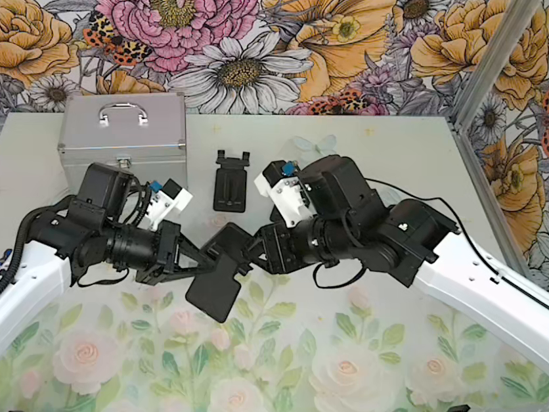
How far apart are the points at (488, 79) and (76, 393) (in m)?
1.10
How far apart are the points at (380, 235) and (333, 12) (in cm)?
67.2
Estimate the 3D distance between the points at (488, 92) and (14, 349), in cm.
115.9
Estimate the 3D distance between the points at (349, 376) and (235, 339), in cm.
20.4
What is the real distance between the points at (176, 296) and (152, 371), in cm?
14.3
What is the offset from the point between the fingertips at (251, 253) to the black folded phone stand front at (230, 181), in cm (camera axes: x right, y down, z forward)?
-1.6, -9.9, 28.6
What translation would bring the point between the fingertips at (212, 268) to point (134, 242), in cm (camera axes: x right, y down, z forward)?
-10.6, -4.7, -5.7
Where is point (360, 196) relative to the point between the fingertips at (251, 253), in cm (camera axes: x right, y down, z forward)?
10.9, -9.7, -17.4
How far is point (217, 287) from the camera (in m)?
0.73
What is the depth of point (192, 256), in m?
0.72
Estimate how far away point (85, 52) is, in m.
1.13
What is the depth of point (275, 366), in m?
0.86
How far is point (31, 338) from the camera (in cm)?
89.2
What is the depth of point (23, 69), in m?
1.16
